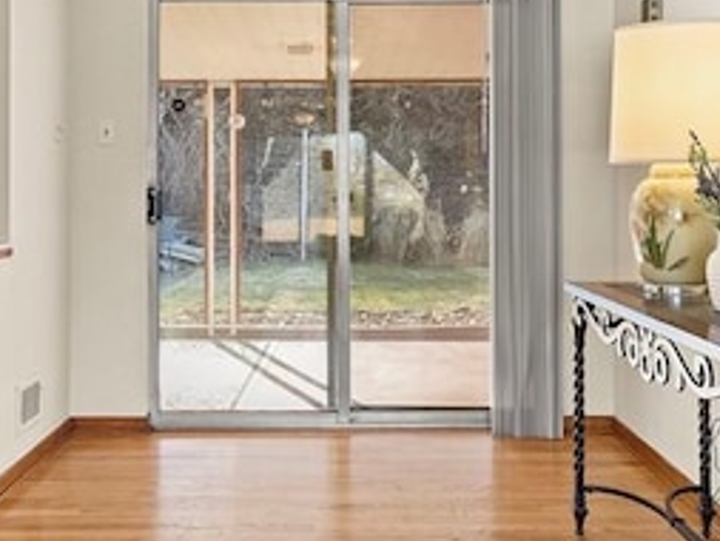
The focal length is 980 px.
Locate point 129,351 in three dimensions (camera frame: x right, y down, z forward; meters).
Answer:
(-1.06, 0.36, 4.56)

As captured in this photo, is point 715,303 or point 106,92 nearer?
point 715,303

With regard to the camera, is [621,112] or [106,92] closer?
[621,112]

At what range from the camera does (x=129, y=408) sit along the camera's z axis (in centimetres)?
457

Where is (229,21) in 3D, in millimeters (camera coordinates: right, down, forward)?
(-616, -1175, 4503)

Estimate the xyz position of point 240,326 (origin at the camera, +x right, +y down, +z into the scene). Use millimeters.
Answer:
(-565, 251, 4653)

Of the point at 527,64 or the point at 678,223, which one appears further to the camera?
the point at 527,64

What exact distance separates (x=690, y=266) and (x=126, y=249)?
2.67 meters

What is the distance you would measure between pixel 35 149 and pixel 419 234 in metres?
1.76

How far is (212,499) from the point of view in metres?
3.59

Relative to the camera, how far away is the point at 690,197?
108 inches

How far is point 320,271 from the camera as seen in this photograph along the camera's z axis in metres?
4.61

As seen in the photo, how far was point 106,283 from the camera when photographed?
14.9 feet

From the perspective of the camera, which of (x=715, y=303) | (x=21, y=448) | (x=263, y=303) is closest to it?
(x=715, y=303)

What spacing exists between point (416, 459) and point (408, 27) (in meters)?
1.96

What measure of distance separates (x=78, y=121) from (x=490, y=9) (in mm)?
1967

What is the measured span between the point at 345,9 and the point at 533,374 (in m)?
1.88

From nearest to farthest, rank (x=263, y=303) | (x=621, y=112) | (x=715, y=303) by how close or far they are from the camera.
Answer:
(x=715, y=303)
(x=621, y=112)
(x=263, y=303)

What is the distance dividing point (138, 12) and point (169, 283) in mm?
1264

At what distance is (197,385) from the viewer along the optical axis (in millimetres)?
4679

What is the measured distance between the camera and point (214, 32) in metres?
4.51

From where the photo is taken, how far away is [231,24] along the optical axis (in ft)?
14.8

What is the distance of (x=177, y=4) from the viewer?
4.48 meters
